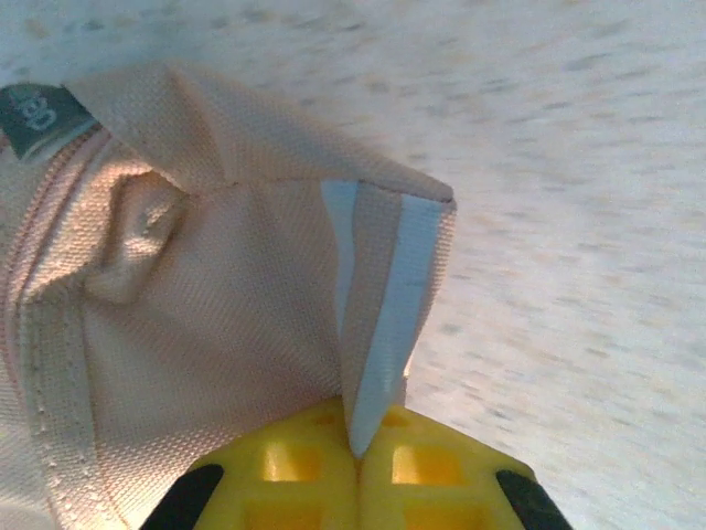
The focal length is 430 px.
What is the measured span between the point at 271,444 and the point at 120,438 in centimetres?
5.6

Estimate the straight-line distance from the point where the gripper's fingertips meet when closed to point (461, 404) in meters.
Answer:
0.062

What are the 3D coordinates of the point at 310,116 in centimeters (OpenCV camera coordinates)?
(-1.1, -3.8, 11.0)

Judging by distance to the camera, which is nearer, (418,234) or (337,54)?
(418,234)

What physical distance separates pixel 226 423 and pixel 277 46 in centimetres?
9.2

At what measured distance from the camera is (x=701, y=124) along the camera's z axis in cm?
12.4

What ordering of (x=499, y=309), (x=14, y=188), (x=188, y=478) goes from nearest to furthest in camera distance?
(x=188, y=478) < (x=14, y=188) < (x=499, y=309)

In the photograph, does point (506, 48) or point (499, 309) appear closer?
point (506, 48)

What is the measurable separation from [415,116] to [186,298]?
2.94 inches

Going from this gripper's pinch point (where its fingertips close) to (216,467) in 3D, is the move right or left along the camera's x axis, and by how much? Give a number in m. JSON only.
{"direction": "left", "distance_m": 0.022}

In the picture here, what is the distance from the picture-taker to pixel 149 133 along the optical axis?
0.090 meters

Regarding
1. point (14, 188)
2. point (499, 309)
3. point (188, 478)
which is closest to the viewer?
point (188, 478)

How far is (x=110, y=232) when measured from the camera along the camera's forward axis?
0.101m

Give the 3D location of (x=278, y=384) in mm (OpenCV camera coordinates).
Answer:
(-18, 29, 105)

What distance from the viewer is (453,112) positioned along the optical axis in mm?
114

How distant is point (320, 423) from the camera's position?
78mm

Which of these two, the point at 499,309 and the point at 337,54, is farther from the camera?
the point at 499,309

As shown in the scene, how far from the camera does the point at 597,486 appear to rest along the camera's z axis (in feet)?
0.533

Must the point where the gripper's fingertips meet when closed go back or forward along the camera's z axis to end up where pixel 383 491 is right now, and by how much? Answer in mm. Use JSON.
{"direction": "back", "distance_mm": 35}

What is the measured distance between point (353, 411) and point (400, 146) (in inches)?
2.75

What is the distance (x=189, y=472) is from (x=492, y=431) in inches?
4.52

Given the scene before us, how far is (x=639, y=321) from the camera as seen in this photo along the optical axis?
0.466ft

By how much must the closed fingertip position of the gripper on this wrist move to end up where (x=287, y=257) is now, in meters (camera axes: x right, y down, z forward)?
(-0.017, -0.036, 0.007)

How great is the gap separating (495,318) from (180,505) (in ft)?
0.344

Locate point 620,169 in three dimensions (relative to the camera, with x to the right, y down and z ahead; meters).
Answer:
(0.079, -0.028, 0.125)

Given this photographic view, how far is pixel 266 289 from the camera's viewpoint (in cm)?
10.3

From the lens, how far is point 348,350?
80 mm
